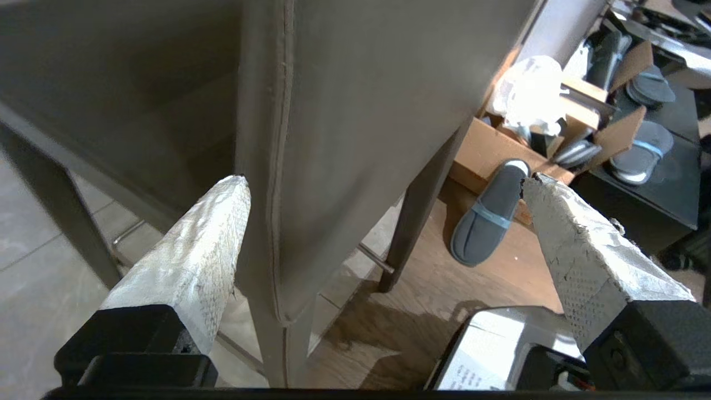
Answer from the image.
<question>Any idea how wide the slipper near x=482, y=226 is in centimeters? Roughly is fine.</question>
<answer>10</answer>
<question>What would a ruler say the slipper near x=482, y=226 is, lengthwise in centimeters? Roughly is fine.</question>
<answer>29</answer>
